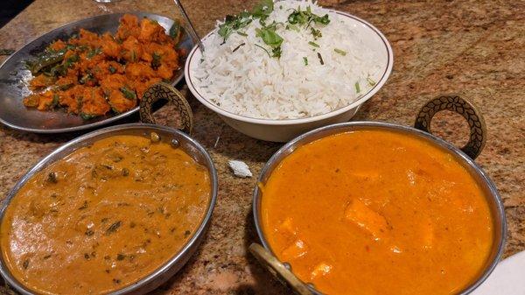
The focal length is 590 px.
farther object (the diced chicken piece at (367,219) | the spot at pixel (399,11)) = The spot at pixel (399,11)
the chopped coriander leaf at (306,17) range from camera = 46.5 cm
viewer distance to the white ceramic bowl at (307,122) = 39.8 cm
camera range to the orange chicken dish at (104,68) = 50.7 cm
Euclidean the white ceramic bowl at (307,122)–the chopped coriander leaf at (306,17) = 10.9 cm
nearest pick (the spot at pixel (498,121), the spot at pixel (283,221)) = The spot at pixel (283,221)
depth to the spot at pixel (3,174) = 46.5 cm
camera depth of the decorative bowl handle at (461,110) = 36.7 cm
